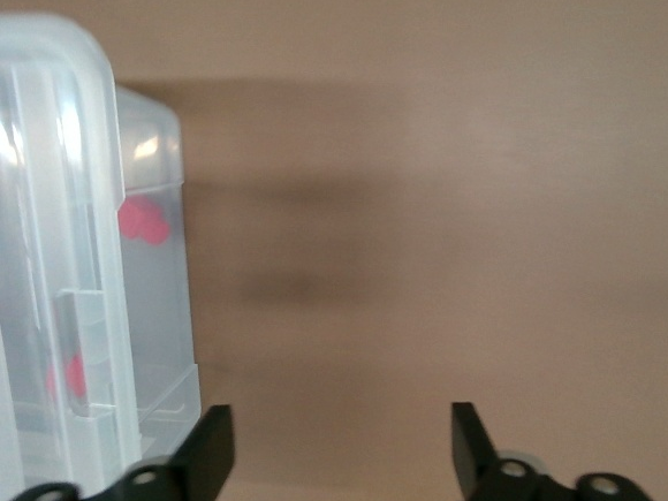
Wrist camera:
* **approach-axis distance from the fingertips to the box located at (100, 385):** 0.127 m
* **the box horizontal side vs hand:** left
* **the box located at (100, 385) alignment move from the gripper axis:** 0.167 m to the left, 0.041 m down
